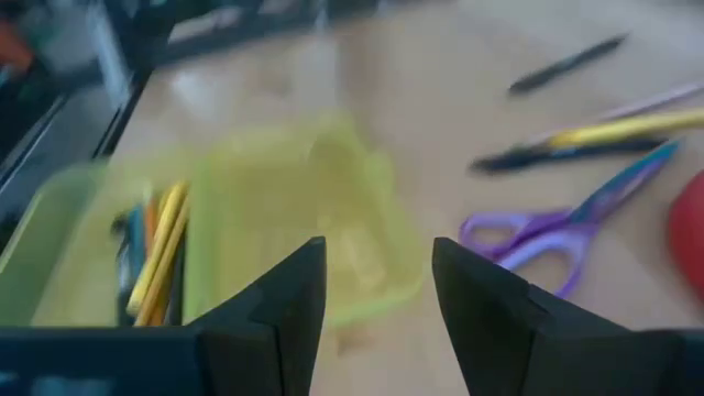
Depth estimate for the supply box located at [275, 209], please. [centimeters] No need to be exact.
30 centimeters from the camera.
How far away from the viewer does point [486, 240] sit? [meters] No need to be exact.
About 0.25 meters from the camera.
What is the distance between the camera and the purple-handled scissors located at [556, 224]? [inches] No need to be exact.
Around 9 inches.
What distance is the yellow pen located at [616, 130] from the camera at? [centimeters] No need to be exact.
Roughly 28 centimeters from the viewpoint.
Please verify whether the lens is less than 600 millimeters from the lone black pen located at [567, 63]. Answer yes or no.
Yes
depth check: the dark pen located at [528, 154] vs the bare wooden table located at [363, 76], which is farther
The bare wooden table is deeper.
